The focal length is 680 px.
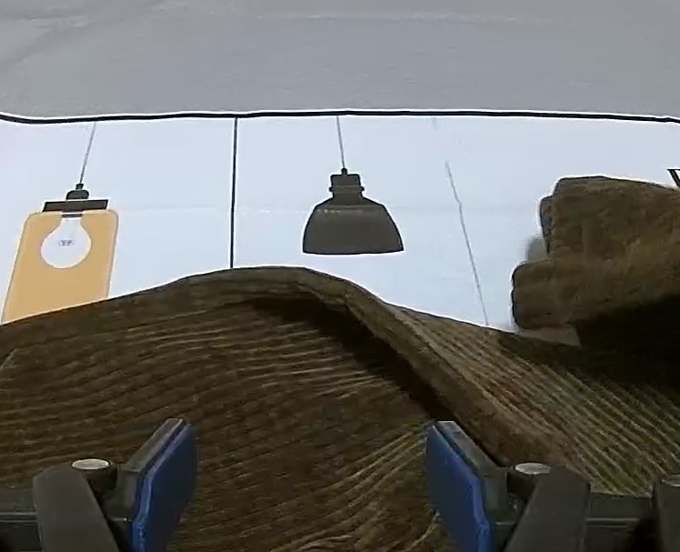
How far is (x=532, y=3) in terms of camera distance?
0.556 m

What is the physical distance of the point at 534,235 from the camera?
0.395m

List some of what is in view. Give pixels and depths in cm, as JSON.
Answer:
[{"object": "bed", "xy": [425, 27], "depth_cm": 51.8}]

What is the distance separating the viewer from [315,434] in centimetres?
29.4

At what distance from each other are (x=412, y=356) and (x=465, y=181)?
0.536ft

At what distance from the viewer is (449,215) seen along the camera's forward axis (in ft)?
1.310

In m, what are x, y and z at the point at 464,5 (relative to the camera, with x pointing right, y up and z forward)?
(0.108, 0.232, 0.544)

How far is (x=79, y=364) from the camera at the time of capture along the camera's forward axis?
1.001ft

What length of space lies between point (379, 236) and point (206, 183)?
0.110 meters

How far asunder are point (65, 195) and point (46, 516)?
34.1 centimetres

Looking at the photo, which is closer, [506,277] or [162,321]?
[162,321]

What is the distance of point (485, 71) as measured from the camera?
48.8 cm

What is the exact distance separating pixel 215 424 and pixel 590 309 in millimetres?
173

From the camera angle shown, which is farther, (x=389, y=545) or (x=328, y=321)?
(x=328, y=321)

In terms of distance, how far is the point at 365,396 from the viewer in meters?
0.305

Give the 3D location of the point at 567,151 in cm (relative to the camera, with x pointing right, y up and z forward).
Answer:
(15.7, 8.5, 44.1)

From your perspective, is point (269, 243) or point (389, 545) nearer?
point (389, 545)

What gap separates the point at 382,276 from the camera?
14.57 inches
